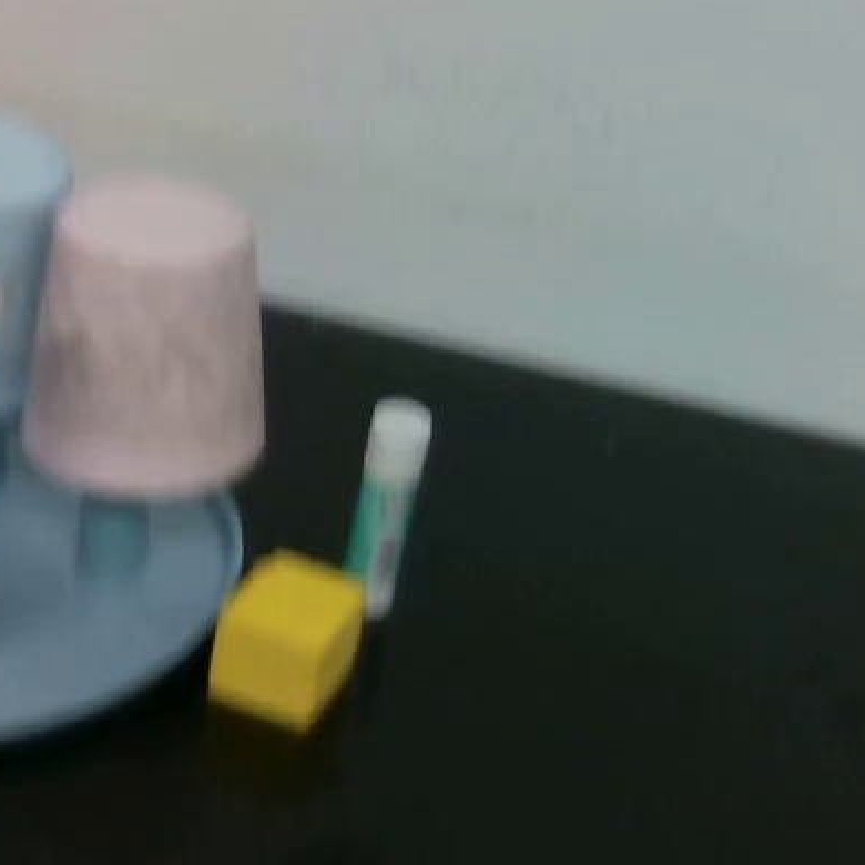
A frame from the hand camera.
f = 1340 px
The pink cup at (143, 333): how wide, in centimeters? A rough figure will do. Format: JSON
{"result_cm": 6}
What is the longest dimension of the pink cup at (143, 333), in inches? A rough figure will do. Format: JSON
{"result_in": 4}
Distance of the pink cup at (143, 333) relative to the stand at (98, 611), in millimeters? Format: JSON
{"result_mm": 93}
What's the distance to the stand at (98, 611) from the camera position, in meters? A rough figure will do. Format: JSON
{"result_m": 0.39}
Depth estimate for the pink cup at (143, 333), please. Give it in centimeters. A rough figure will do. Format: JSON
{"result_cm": 36}
